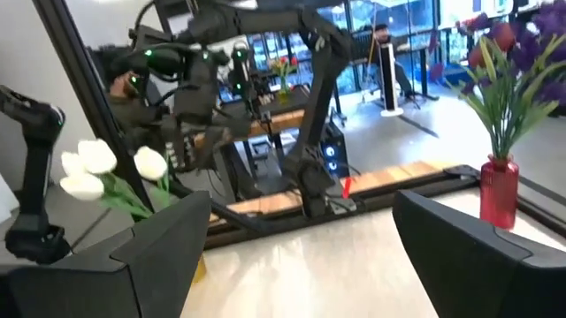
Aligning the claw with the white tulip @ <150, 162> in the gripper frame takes 0.179 m to the left and 0.079 m down.
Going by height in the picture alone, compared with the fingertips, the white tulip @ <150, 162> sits higher.
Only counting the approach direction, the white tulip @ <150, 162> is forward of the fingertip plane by 0.245 m.
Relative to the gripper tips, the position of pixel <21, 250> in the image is lower.
